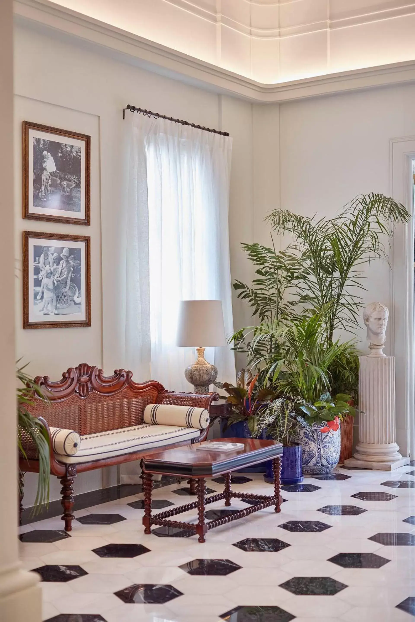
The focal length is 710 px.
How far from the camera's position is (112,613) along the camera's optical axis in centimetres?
326

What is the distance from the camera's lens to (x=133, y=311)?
596 centimetres

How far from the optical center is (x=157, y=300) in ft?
20.6

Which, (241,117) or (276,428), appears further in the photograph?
(241,117)

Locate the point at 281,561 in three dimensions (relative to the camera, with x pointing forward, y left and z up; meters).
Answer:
(3.93, -0.41, -1.40)

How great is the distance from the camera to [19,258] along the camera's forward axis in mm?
5176

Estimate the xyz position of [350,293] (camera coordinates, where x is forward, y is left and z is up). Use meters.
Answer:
(7.14, -1.45, 0.17)

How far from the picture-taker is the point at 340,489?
18.5ft

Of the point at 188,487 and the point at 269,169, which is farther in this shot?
the point at 269,169

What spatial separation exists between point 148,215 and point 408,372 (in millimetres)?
2932

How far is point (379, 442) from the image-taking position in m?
6.50

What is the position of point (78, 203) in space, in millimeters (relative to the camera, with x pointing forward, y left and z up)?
(5645, 1033, 859)

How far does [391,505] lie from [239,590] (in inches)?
78.5

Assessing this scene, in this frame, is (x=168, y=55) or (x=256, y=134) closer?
(x=168, y=55)

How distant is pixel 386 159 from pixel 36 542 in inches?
190

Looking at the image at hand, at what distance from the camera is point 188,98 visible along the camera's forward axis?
6820 millimetres

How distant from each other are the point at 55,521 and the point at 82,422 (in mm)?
781

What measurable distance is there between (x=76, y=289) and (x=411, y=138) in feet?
11.7

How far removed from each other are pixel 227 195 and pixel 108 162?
1561 millimetres

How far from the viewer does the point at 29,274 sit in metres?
5.23

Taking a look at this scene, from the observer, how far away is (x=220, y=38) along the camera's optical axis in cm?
698
